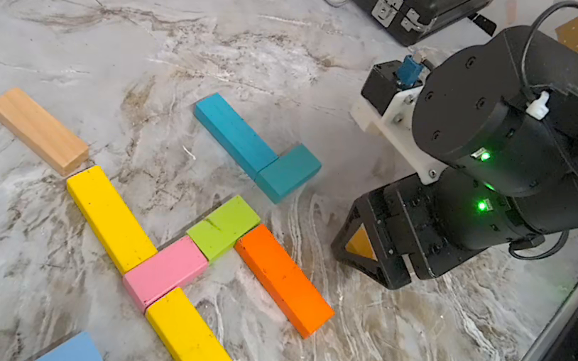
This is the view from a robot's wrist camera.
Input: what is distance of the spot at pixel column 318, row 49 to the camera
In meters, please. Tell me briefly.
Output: It's about 0.575 m away.
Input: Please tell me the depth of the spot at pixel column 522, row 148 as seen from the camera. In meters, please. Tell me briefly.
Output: About 0.243 m from the camera.
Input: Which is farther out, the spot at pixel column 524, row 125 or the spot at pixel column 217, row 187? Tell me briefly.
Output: That's the spot at pixel column 217, row 187.
